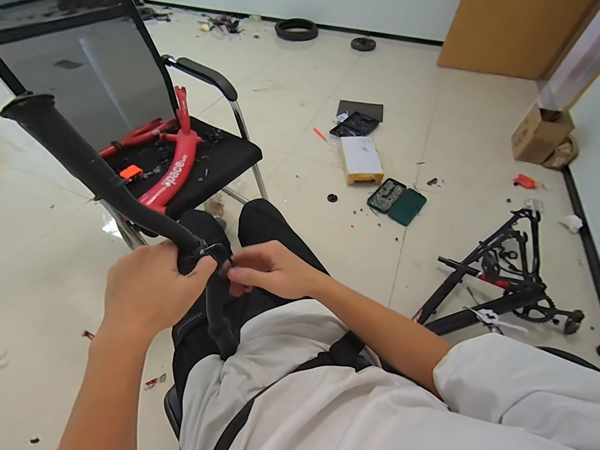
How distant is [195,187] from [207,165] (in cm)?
10.4

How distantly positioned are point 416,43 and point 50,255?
2.923 m

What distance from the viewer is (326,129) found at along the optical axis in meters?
1.766

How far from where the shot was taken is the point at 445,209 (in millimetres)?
1394

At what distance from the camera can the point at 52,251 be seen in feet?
3.027

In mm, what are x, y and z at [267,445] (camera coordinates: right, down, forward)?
(-30, 200, 236)

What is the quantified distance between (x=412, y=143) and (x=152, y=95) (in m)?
2.068

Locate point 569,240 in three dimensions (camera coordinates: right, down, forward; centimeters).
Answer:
(132.8, 7.6, 128.0)

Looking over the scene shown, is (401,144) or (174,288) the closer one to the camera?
(174,288)

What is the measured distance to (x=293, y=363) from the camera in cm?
34.2

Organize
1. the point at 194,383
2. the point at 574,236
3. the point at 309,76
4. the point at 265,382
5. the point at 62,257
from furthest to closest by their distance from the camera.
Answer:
the point at 309,76, the point at 574,236, the point at 62,257, the point at 194,383, the point at 265,382

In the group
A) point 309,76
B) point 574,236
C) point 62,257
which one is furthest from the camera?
point 309,76

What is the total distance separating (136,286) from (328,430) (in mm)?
241

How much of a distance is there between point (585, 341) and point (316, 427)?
1286 millimetres

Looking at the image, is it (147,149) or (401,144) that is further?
(401,144)

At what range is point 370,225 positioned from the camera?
4.264ft

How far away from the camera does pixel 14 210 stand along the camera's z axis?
56.07 inches

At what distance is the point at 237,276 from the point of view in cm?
32.8

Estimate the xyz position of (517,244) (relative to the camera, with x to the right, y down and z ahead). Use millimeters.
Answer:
(988, 89, 1178)

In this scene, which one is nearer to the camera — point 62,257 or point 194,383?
point 194,383

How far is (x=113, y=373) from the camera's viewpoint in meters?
0.228

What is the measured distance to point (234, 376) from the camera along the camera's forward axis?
14.33 inches

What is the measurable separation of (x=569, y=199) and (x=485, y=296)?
747 mm
